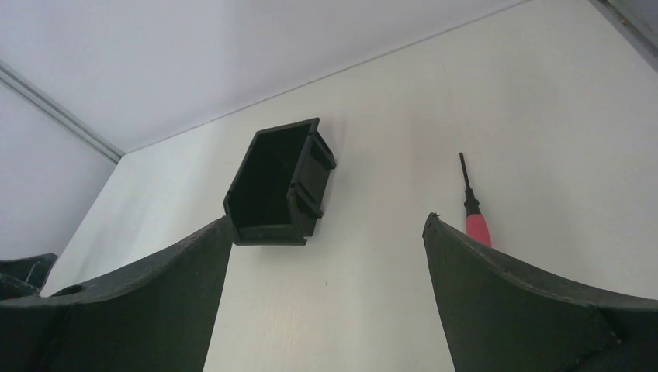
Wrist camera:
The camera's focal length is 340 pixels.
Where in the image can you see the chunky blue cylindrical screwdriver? can't see any chunky blue cylindrical screwdriver
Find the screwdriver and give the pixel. (476, 218)
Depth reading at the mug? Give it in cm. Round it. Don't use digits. not in view
